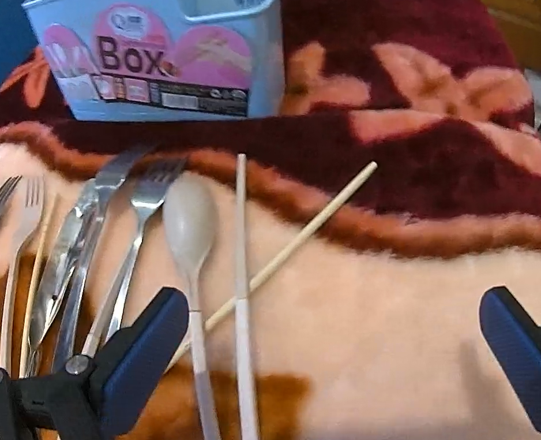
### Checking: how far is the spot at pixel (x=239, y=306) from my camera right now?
159 millimetres

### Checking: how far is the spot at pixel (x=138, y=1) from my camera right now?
167 millimetres

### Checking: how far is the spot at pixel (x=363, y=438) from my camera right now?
122 millimetres

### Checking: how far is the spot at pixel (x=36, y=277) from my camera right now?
186 millimetres

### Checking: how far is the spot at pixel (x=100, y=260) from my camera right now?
187 millimetres

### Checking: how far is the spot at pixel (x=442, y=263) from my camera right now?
156 millimetres

